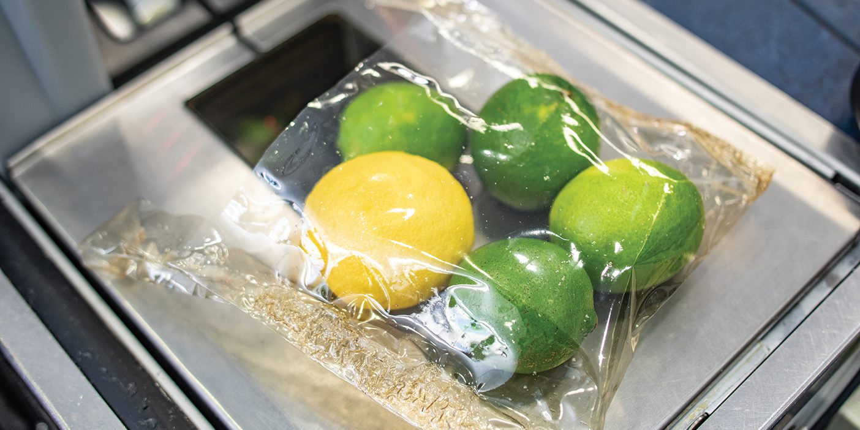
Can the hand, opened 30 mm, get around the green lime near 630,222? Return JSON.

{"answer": false}

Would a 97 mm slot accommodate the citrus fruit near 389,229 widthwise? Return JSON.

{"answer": true}

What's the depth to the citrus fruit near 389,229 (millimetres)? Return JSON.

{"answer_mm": 364}

